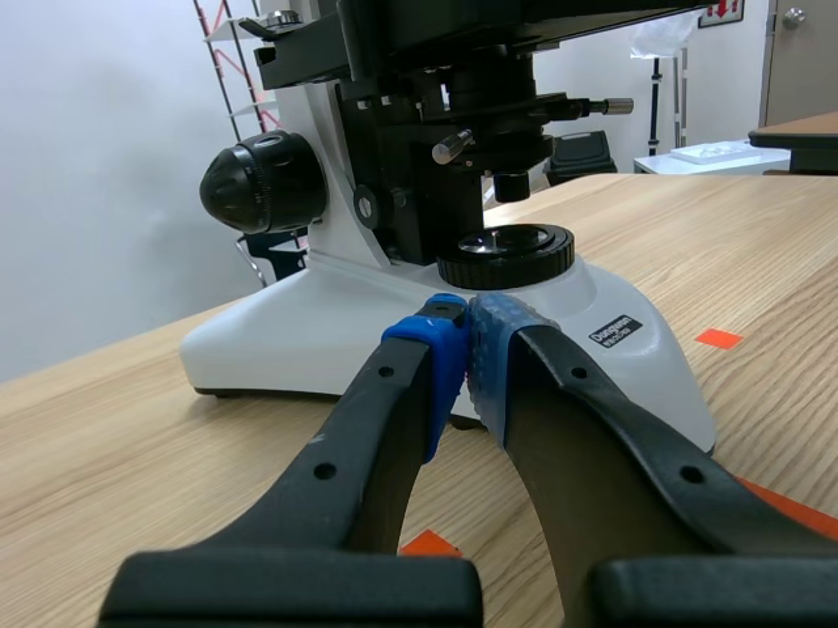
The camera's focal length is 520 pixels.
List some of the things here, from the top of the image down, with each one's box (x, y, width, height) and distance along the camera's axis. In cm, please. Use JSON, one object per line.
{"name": "gray door", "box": [763, 0, 75, 126], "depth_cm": 253.9}
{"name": "white and black microscope", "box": [181, 0, 534, 451], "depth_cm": 22.6}
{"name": "black chair", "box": [236, 228, 72, 60], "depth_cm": 123.2}
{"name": "orange tape piece", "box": [695, 328, 49, 21], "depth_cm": 29.8}
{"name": "orange tape piece", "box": [401, 530, 61, 27], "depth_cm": 19.6}

